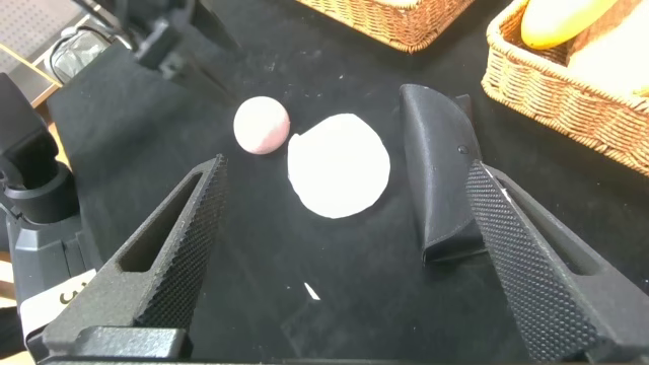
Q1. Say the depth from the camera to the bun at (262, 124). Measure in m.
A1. About 0.377 meters.

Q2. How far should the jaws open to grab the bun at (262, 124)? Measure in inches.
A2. My estimate is 2.6 inches.

